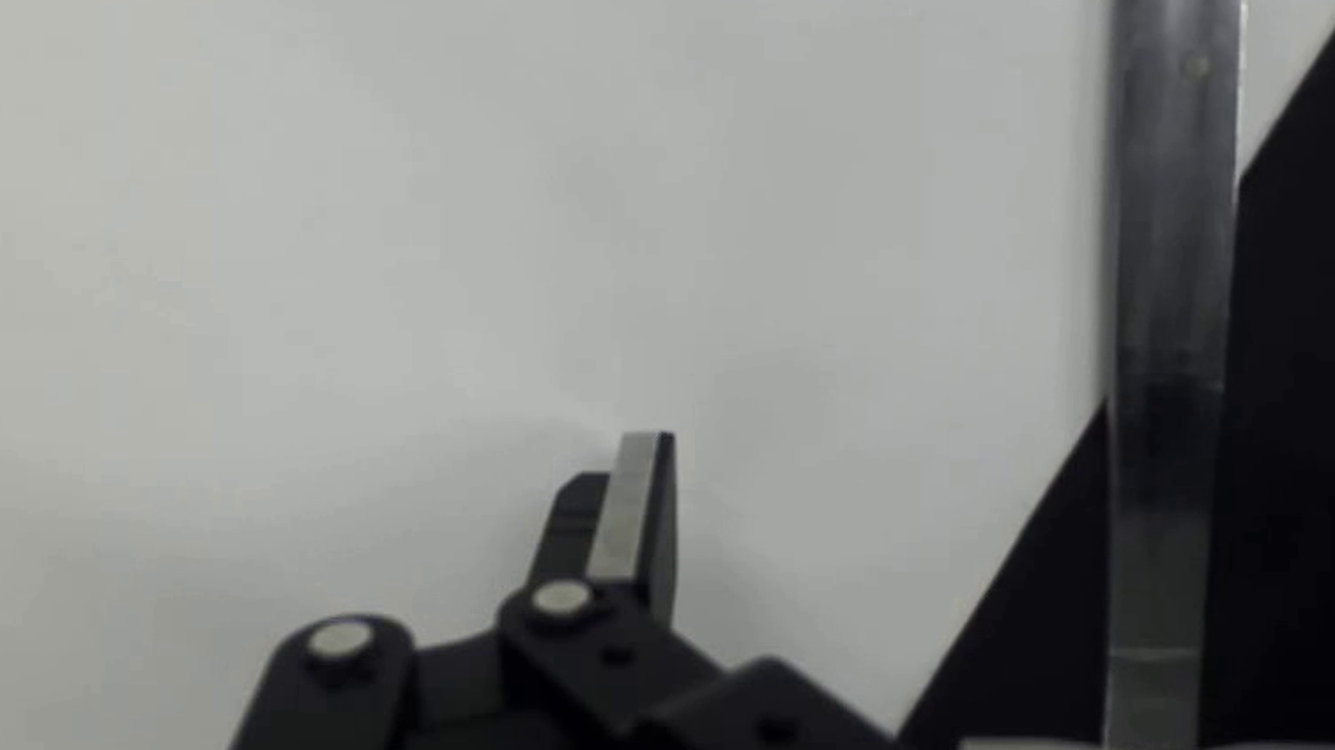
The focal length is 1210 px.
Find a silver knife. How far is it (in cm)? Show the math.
Position in the image: (1173, 223)
Edge pixels: (1101, 255), (1232, 261)
Size in the image = sqrt((1232 - 1101)**2 + (261 - 255)**2) = 131 px
Actual size ~ 1.7 cm
Depth = focal length * actual size / size in the image = 1210 * 1.7 / 131 = 15.7 cm
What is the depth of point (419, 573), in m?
0.167
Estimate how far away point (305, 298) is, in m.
0.160
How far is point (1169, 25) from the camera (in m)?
0.152
